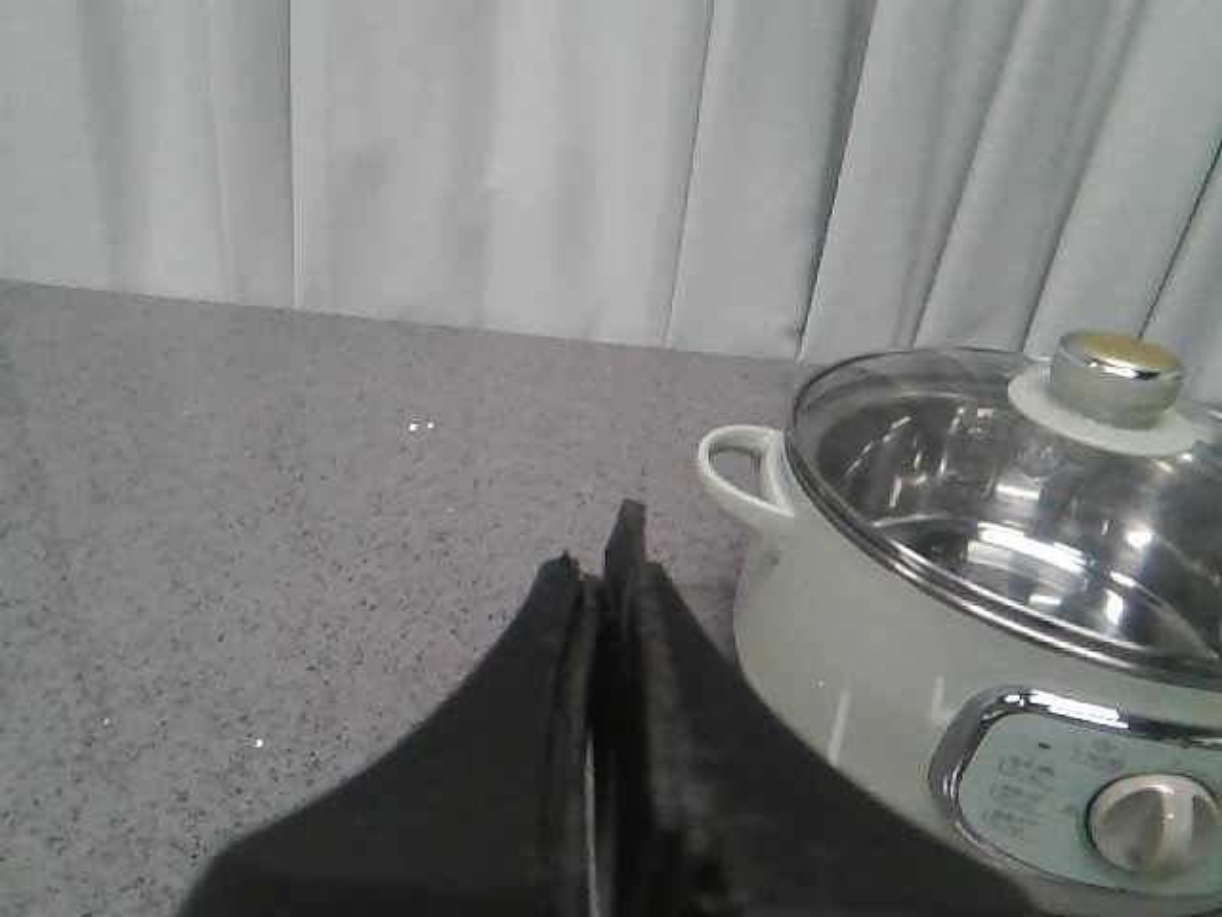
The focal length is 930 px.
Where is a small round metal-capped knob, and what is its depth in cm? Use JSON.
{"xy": [1117, 375], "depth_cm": 35.4}
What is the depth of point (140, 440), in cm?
60.5
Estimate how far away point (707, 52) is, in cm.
69.1
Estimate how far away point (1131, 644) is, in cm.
29.3
